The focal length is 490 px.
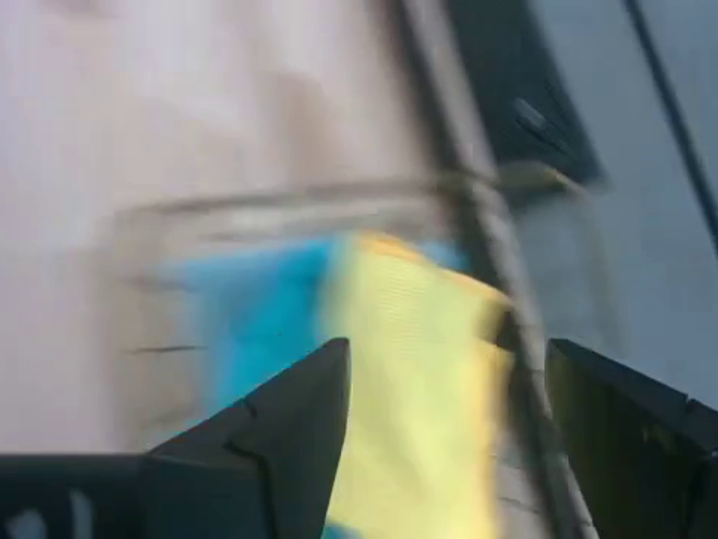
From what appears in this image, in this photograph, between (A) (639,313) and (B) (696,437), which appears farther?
(A) (639,313)

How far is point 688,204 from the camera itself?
150.9cm

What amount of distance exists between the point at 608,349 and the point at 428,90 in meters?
1.242

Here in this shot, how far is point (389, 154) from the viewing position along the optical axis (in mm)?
355

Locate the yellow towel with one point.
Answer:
(416, 391)

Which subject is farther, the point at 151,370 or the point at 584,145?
the point at 584,145

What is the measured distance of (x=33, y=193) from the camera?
0.297 meters

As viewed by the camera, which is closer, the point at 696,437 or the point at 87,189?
the point at 696,437

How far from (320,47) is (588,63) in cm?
148.0

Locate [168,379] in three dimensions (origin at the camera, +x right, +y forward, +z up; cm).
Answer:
(-11.2, 29.6, -6.5)

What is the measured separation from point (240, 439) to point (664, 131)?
1876 mm

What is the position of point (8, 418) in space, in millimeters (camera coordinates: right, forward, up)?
(-187, 276, -80)

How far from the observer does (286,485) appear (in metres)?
0.067

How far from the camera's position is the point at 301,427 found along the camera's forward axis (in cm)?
7.2

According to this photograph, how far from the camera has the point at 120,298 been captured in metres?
0.298

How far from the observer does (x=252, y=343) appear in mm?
241

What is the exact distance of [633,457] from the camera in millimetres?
69

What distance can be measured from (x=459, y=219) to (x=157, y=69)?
22.5 cm
